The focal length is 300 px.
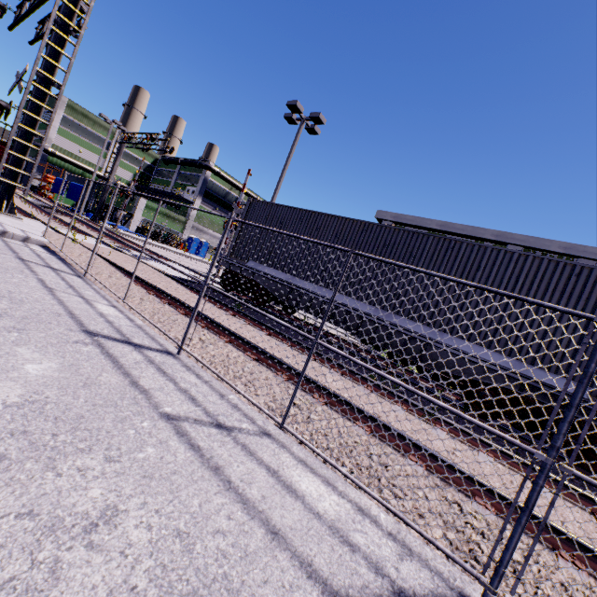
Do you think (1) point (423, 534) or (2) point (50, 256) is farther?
(2) point (50, 256)

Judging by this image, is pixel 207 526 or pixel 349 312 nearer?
pixel 207 526

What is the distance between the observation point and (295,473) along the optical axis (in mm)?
2785

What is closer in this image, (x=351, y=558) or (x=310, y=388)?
(x=351, y=558)

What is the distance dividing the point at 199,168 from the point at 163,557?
5368 centimetres

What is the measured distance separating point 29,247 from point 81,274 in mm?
2221

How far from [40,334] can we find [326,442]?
3.56 m

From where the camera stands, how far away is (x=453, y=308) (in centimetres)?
747

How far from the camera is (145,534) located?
1708 mm

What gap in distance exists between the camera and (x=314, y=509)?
2420mm

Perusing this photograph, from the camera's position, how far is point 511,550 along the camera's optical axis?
2086 millimetres

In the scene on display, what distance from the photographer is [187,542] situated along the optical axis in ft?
5.75

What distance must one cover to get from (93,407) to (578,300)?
8.48m

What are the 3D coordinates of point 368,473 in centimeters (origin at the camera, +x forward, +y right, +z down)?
(310, 73, 181)

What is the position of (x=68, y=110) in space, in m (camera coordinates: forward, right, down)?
(45.34, -34.93, -28.55)

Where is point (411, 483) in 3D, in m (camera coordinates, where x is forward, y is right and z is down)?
(3.13, 1.19, 1.94)

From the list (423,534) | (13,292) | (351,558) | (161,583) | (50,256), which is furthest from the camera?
(50,256)

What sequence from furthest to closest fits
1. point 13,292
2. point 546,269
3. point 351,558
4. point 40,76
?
point 40,76 → point 546,269 → point 13,292 → point 351,558

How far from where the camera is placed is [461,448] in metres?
4.80

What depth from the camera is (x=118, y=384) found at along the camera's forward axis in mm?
3102

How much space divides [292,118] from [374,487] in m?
17.4

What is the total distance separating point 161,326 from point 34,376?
2.18 metres

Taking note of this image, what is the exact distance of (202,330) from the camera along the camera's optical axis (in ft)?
18.5
